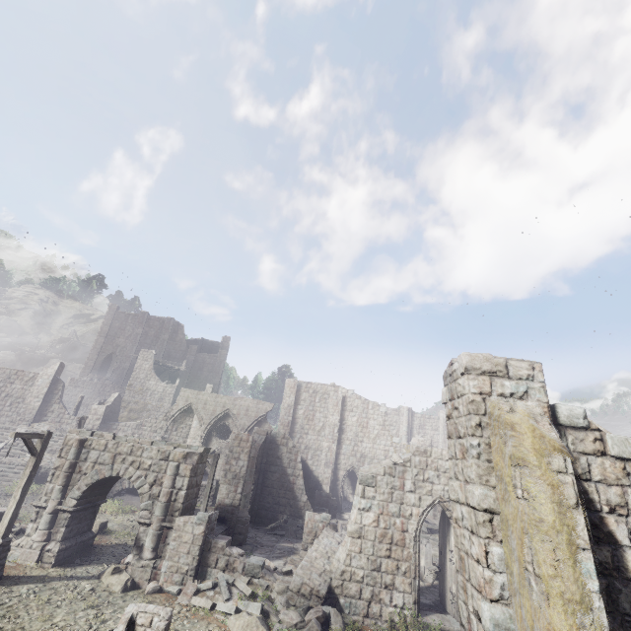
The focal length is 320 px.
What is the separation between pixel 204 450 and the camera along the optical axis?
15211 millimetres

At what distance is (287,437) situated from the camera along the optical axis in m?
23.7

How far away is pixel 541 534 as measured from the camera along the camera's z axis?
391cm

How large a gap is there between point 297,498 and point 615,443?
2081cm

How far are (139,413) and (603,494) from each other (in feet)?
153

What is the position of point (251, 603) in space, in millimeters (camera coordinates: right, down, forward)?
(-2205, 9998, 10938)

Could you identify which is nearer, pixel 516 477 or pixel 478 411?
pixel 516 477

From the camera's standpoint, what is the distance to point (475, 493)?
4.96 metres

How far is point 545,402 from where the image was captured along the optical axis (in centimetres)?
539

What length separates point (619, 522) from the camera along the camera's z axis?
16.0 ft

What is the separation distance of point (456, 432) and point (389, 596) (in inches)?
397

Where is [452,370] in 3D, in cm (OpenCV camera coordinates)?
(282, 113, 652)

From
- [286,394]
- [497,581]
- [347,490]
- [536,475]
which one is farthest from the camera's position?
[347,490]

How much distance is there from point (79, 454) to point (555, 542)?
17245mm

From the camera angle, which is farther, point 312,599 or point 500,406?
point 312,599

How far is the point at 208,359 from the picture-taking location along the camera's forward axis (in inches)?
2173

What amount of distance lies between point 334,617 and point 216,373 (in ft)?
154

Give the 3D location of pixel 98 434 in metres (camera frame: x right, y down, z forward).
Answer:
(-10.09, 5.52, 14.65)

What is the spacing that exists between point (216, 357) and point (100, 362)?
58.3 ft

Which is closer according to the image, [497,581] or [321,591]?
[497,581]

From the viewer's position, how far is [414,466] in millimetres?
13438

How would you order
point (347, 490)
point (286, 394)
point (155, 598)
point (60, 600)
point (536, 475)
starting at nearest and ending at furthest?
point (536, 475) < point (60, 600) < point (155, 598) < point (286, 394) < point (347, 490)

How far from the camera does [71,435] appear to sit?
14422 millimetres
